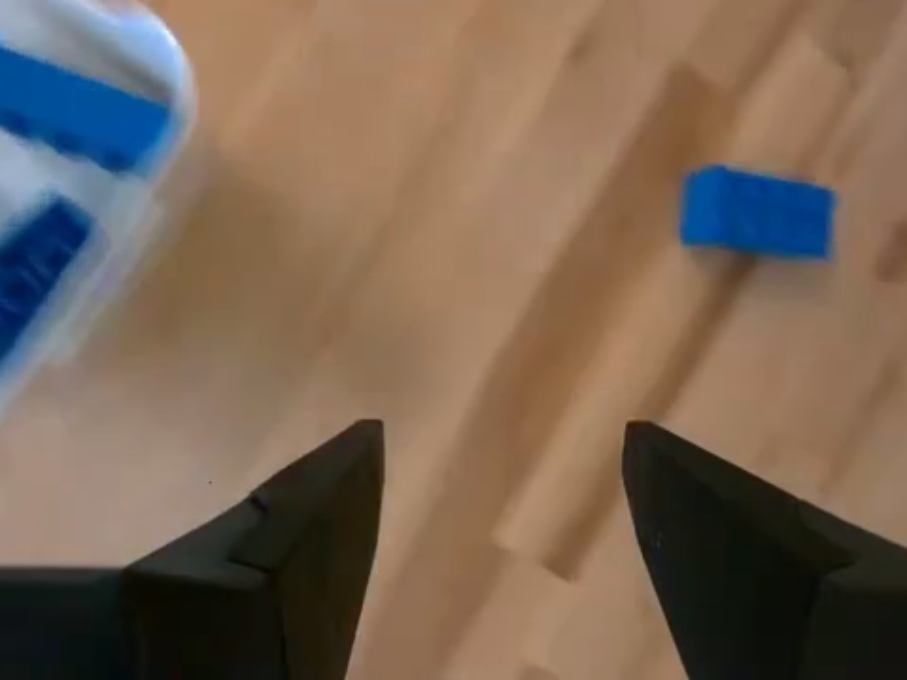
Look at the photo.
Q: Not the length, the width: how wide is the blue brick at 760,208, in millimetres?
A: Somewhere near 34 mm.
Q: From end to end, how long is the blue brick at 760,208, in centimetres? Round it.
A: It measures roughly 7 cm.
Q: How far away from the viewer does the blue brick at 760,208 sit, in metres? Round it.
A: Somewhere near 0.26 m.
